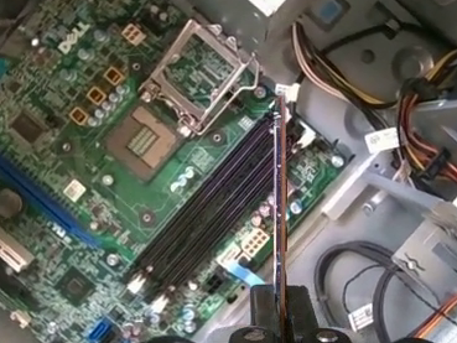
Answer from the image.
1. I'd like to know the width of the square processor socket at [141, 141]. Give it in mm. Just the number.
41
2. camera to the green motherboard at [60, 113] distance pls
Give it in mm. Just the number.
342
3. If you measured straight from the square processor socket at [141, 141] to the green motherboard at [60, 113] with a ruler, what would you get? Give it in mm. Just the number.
61
